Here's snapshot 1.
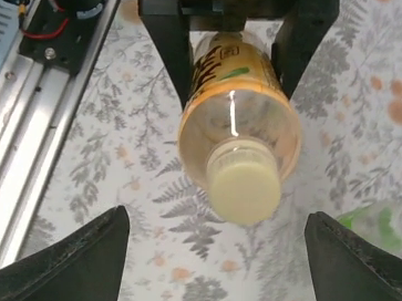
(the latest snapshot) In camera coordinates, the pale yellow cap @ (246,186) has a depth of 0.17 meters.
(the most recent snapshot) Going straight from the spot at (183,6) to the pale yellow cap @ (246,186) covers 0.13 meters.
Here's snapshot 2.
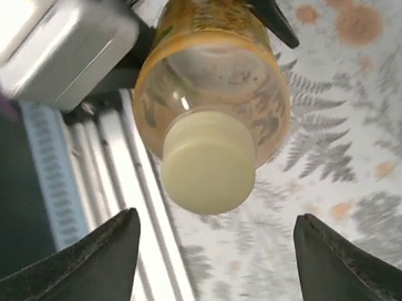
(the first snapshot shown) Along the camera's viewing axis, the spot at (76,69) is 0.52 meters out.
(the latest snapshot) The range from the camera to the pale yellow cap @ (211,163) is 0.14 meters.
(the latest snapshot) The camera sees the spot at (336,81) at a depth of 0.45 meters.
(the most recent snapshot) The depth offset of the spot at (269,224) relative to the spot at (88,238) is 0.32 meters.
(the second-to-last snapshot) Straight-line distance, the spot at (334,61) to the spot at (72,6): 0.37 meters.
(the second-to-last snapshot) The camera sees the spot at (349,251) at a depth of 0.10 meters.
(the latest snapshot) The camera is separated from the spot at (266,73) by 0.16 meters.
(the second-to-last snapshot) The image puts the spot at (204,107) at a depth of 0.20 meters.
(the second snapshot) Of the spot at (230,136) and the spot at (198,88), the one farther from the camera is the spot at (198,88).
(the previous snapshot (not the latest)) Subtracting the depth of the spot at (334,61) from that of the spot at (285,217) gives -0.10 meters.
